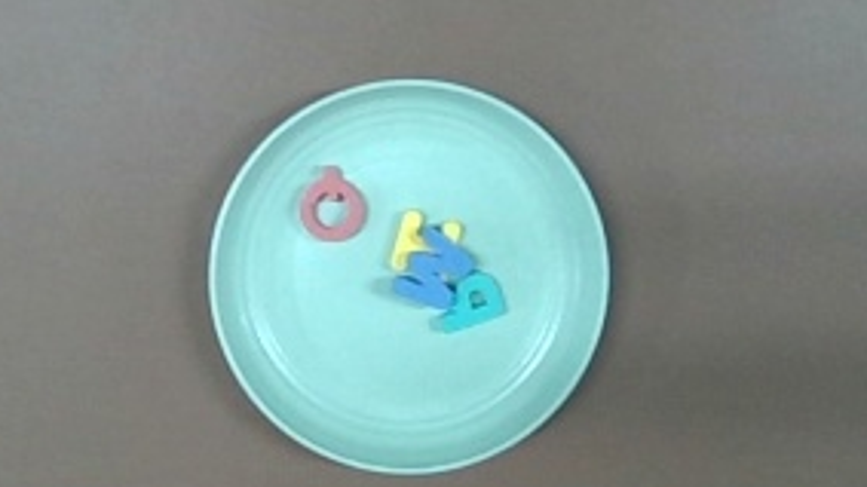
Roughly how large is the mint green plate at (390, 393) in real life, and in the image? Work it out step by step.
Actual span ≈ 19.9 cm
Opposite edges: (209, 277), (608, 277)
Apparent span = 608 - 209 = 399 px
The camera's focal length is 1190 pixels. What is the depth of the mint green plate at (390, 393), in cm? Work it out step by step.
Distance = focal length · actual span / apparent span = 1190 · 19.9 / 399 = 59.4 cm
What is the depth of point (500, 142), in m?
0.600
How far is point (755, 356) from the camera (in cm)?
62.5
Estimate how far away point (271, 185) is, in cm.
60.1
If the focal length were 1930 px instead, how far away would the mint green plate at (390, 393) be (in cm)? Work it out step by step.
Distance = focal length · actual span / apparent span = 1930 · 19.9 / 399 = 96.3 cm
